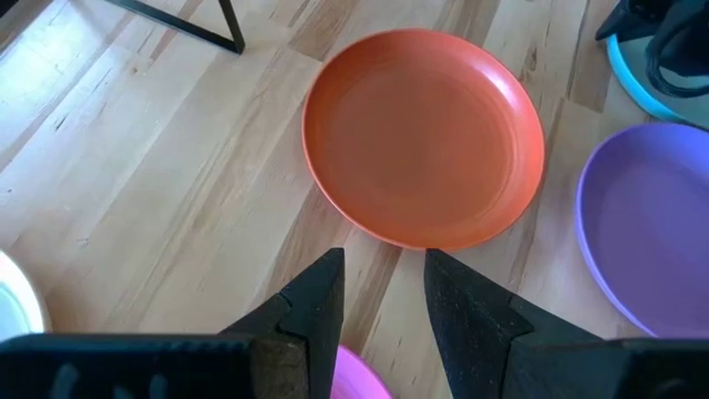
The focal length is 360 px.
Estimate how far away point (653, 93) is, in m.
0.358
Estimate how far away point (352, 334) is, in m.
0.267
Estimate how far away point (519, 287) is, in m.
0.289
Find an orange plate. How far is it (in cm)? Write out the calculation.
Location: (424, 137)
Edges: (302, 139), (543, 139)
Span in the image = 543 - 302 = 241 px
Real span ≈ 19.8 cm
Depth = focal length * real span / span in the image = 360 * 19.8 / 241 = 29.6 cm
